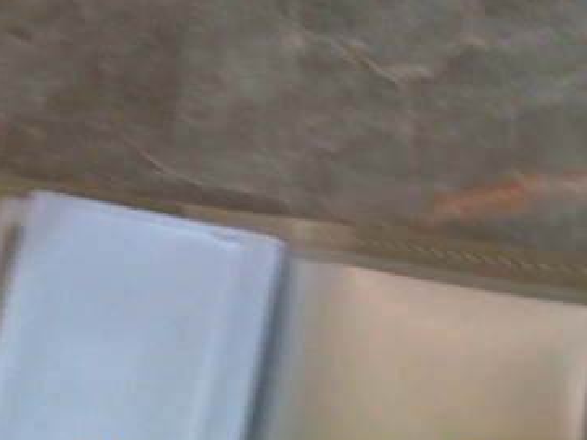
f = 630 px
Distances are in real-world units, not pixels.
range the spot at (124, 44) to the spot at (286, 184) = 6.0 centimeters
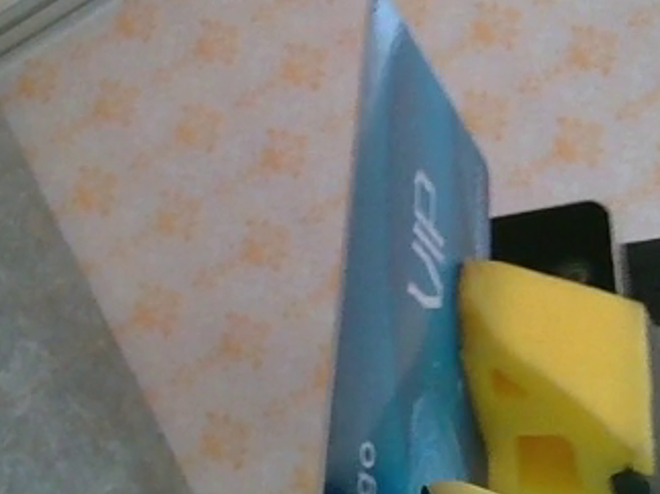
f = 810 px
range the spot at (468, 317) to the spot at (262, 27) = 74.2 centimeters
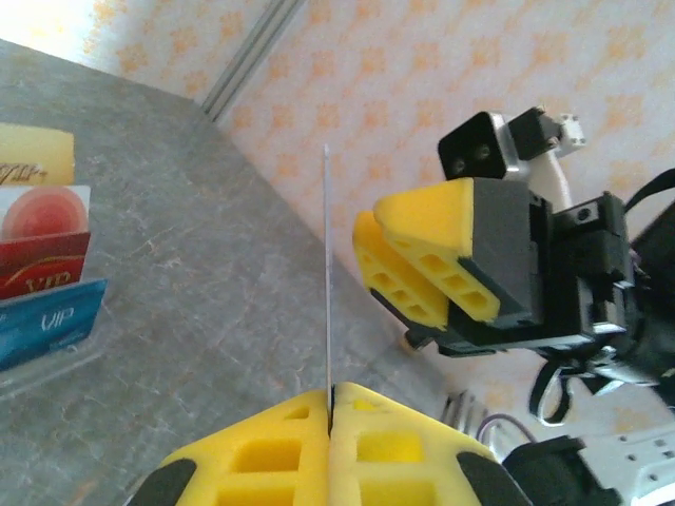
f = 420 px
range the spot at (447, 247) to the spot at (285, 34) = 76.6 centimeters
